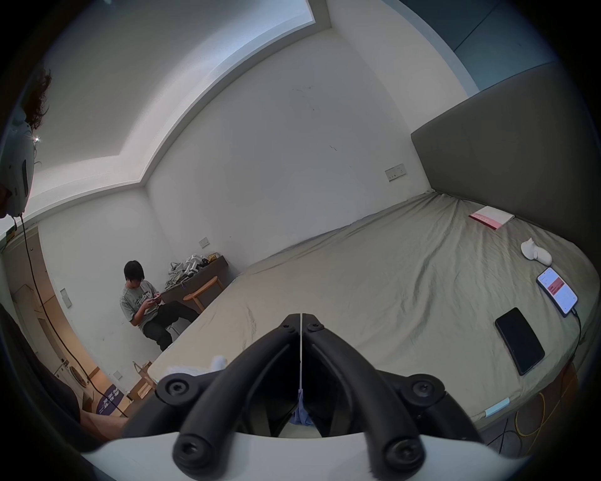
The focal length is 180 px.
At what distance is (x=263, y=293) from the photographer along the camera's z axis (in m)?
1.03

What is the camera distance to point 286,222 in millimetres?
1660

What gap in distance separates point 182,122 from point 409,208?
245.1 centimetres

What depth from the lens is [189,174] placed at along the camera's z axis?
5.774ft

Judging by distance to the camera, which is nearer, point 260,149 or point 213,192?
point 260,149

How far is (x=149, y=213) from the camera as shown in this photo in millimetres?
2040

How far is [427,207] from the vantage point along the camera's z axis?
956 mm

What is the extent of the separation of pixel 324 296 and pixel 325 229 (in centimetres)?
94.9

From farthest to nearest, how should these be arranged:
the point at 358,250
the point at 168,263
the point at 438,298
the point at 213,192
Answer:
the point at 168,263
the point at 213,192
the point at 358,250
the point at 438,298

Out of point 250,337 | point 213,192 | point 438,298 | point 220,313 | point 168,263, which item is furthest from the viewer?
point 168,263

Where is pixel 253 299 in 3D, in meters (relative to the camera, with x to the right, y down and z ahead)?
(-0.288, 0.359, 1.019)

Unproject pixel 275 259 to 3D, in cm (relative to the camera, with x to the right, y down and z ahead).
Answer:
(-22.9, 16.9, 161.7)

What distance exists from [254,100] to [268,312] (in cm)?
177.8

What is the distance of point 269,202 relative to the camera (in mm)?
1633

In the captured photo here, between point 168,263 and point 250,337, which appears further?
point 168,263

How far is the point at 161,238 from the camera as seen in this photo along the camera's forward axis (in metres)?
2.14

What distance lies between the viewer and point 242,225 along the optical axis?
179.2 cm

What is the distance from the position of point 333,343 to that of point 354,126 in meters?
1.57

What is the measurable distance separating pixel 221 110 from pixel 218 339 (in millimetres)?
2023

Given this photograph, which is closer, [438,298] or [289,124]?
[438,298]

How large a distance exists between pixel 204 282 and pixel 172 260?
1.07 metres

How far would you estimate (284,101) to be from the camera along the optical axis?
126.9 cm

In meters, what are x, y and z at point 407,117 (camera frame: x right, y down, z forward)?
(0.849, -0.980, 1.021)
